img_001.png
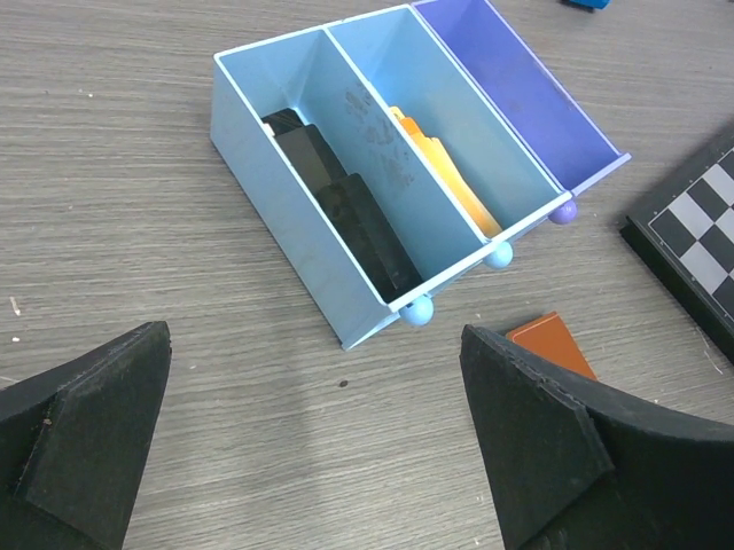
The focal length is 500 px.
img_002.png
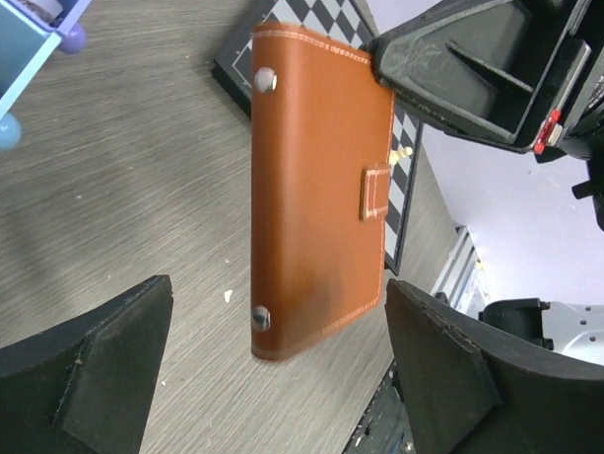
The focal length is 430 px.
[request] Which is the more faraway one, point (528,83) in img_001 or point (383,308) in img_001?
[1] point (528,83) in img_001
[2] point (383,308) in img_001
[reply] [1]
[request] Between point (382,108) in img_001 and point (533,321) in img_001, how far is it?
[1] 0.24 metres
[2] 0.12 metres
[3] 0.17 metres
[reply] [3]
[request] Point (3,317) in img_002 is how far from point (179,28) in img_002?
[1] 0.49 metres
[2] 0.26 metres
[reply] [2]
